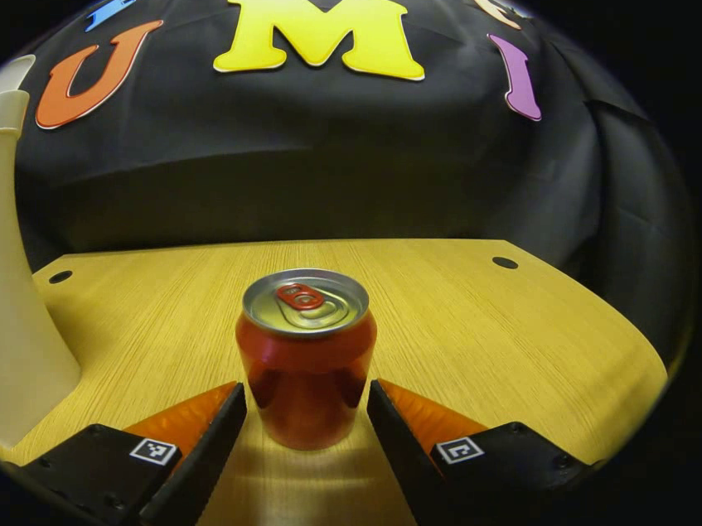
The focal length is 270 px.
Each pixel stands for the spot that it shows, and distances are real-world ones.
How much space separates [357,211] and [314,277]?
34.9cm

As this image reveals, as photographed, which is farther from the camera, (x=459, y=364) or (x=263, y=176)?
(x=263, y=176)

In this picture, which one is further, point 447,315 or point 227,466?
point 447,315

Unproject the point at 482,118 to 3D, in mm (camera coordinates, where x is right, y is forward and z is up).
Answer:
(264, 391, 312)

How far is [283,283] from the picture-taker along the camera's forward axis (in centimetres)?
11.2

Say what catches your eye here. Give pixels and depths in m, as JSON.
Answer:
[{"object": "bench", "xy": [489, 339], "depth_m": 0.225}, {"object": "pop can", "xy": [306, 358], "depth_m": 0.087}]

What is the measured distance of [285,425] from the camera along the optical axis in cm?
10.6

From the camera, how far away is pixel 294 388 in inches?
3.57

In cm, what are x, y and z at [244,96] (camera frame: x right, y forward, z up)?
(-14.4, 29.7, 28.7)

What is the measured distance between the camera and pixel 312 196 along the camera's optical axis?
1.373 feet

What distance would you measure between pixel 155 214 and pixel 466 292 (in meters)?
0.498

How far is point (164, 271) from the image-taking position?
32.9 cm

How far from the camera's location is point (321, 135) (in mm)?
359

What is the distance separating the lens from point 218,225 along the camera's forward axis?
0.408 m

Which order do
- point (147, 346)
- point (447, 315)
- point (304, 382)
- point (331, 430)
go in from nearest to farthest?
point (304, 382)
point (331, 430)
point (147, 346)
point (447, 315)

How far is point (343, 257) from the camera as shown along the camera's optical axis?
0.399 metres

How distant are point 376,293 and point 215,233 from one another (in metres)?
0.305

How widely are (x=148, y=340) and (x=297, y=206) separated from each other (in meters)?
0.321
